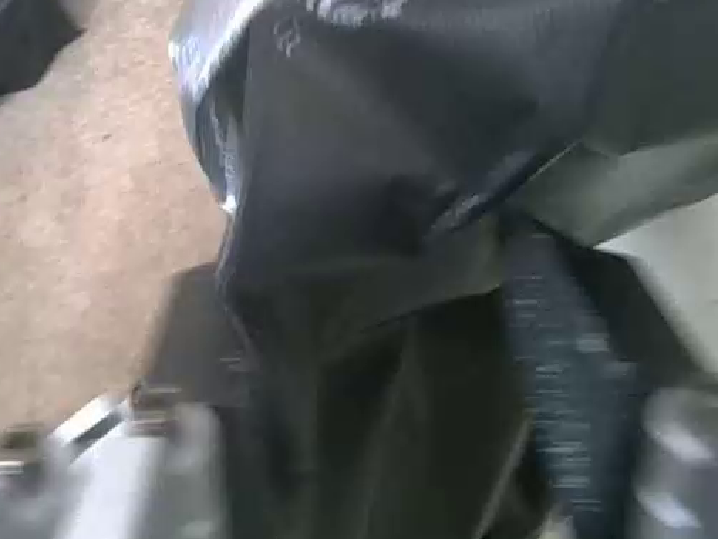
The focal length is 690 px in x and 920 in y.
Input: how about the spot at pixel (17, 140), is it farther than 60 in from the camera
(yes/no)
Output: No.
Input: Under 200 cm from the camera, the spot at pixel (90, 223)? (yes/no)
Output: Yes.
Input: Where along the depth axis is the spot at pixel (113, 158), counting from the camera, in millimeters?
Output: 660 mm.
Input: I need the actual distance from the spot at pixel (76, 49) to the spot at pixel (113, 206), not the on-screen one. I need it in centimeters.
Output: 15 cm.
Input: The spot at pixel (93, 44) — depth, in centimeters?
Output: 70 cm.
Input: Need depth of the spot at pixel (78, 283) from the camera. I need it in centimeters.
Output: 64 cm.
